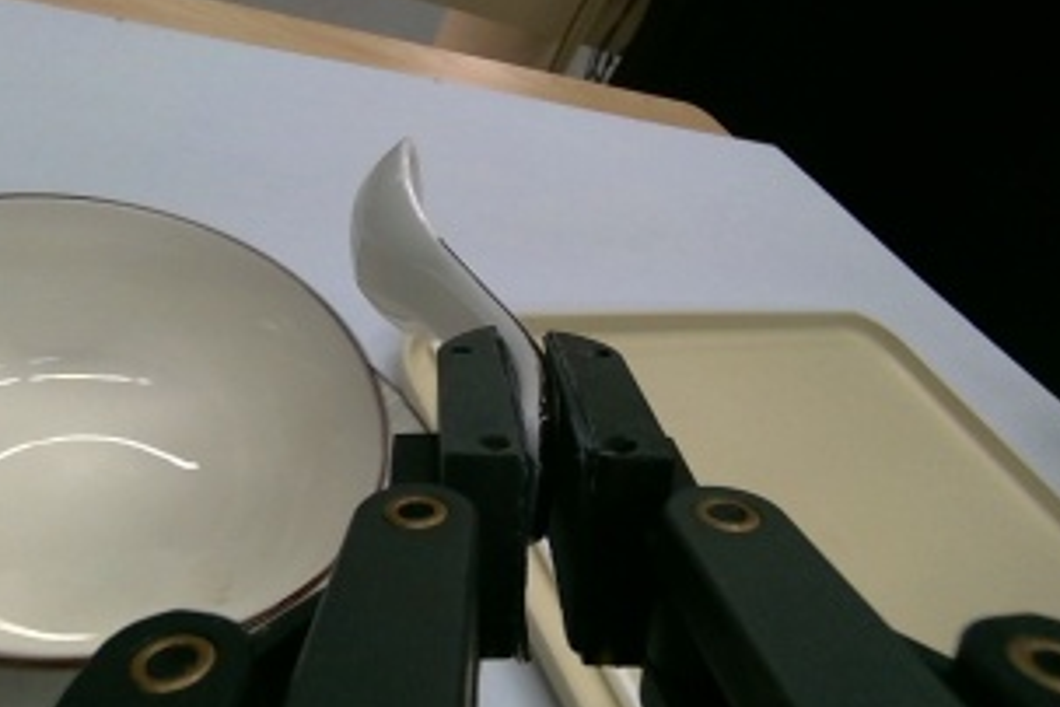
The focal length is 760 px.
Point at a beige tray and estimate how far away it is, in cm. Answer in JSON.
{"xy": [809, 414], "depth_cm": 39.7}
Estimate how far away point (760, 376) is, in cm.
40.2
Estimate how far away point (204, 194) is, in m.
0.316
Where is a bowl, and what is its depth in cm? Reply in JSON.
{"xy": [47, 418], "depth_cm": 20.3}
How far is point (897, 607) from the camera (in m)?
0.320
